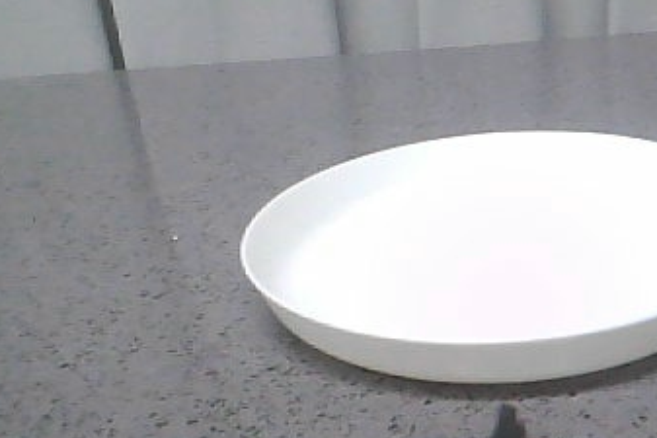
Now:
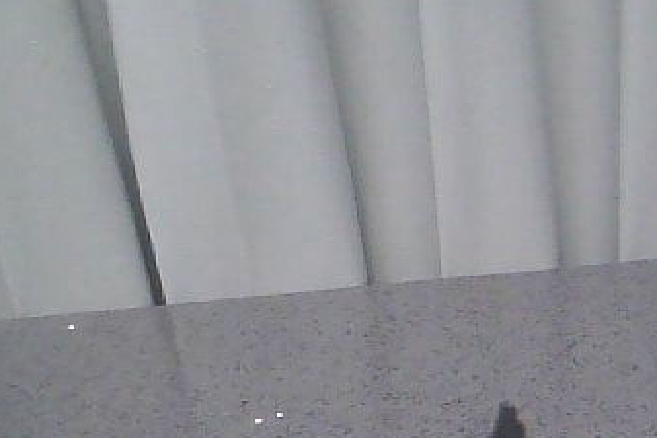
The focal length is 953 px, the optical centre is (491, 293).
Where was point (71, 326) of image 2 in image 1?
[26, 88]
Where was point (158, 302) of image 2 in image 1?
[118, 67]
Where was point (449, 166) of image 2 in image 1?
out of view
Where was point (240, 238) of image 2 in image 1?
out of view
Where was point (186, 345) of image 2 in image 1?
[146, 97]
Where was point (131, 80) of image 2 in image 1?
out of view
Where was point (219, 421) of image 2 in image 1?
[177, 143]
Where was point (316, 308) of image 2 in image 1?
[286, 72]
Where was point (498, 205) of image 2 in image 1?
out of view
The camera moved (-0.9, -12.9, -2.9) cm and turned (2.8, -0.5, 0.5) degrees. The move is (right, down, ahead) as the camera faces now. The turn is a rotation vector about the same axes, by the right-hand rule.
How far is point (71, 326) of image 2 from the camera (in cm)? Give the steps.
In image 1: (26, 88)
Lens distortion: small
Corrected for the turn = (26, 88) rotated by (-2.8, 0.5, -0.5) degrees = (39, 141)
Shift in y = 141 - 326 = -185 px
Pixels from centre = 141 - 293 = -152 px
Depth = (focal length * move down - pixels from centre * move ahead) / shift = (953 * (-12.9) - (-152) * (-2.9)) / (-185) = (-12293.7 - 440.8) / (-185) = -12734.5 / (-185) = 68.8 cm
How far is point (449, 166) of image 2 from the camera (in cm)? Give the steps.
In image 1: out of view, so can't triangulate
Estimated depth ~ 68.7 cm
